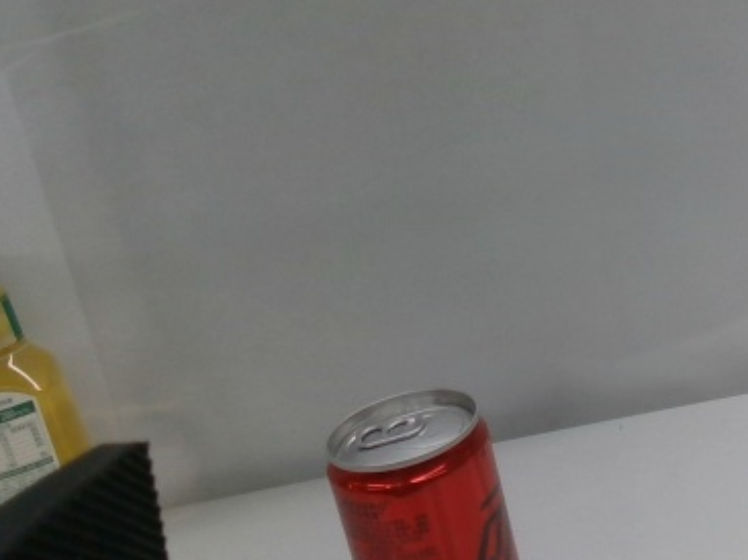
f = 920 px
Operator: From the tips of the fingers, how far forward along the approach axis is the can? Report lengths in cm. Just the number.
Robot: 16.0
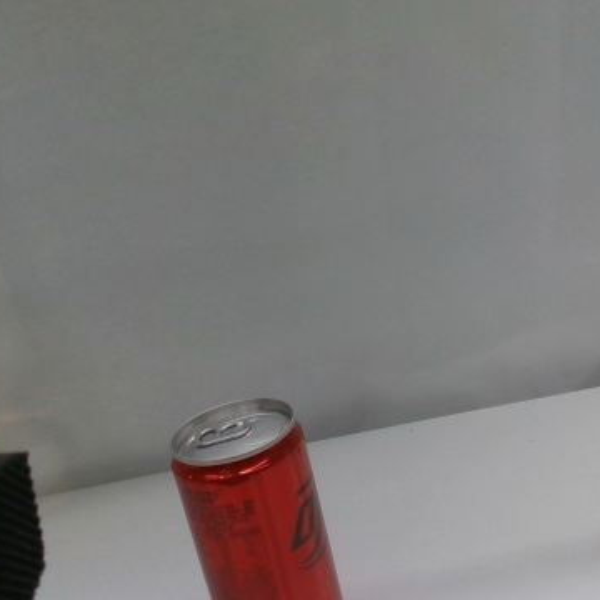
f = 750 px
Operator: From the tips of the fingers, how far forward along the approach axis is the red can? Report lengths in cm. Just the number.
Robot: 15.4
